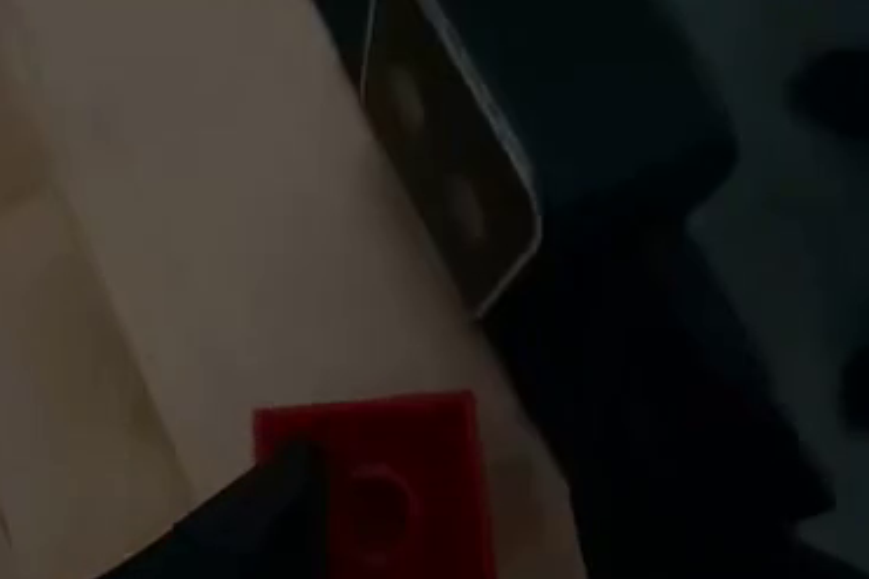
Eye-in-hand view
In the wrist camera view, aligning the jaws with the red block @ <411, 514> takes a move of 7mm to the left and 3mm down.
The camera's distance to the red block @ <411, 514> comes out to 106mm.
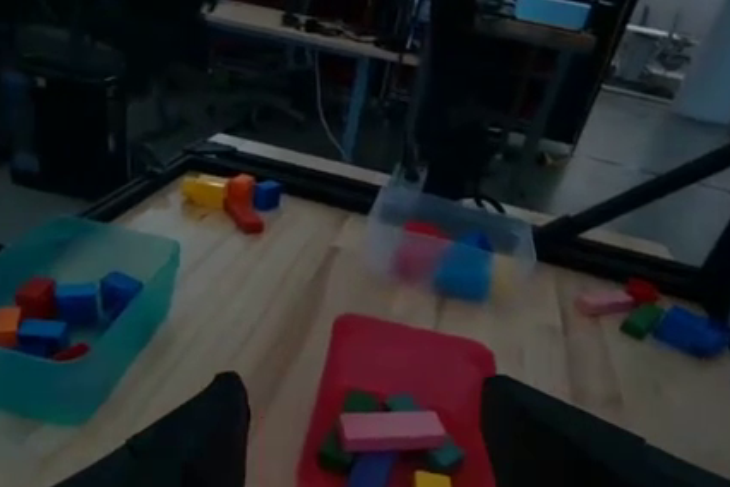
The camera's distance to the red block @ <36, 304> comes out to 451mm.
